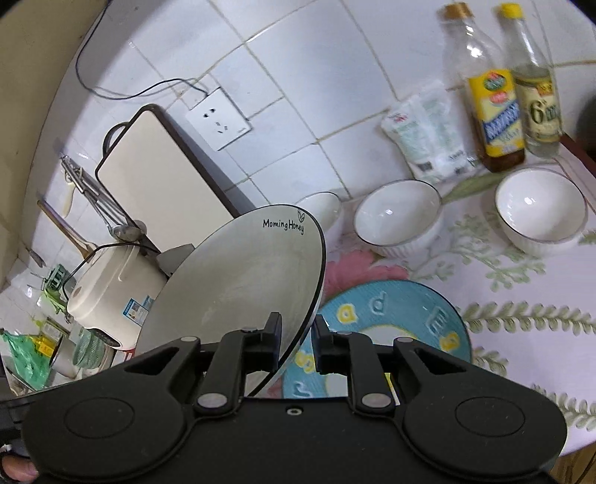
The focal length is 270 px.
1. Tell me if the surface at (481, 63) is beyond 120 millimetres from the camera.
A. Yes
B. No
A. Yes
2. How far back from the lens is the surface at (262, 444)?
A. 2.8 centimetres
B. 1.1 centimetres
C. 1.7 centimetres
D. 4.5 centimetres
D. 4.5 centimetres
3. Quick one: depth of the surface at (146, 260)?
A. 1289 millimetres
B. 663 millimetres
B. 663 millimetres
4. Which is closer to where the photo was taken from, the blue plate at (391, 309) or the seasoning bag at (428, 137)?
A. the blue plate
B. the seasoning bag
A. the blue plate
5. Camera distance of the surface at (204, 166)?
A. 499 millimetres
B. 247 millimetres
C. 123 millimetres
A. 499 millimetres
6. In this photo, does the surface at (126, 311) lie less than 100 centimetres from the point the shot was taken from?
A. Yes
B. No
A. Yes
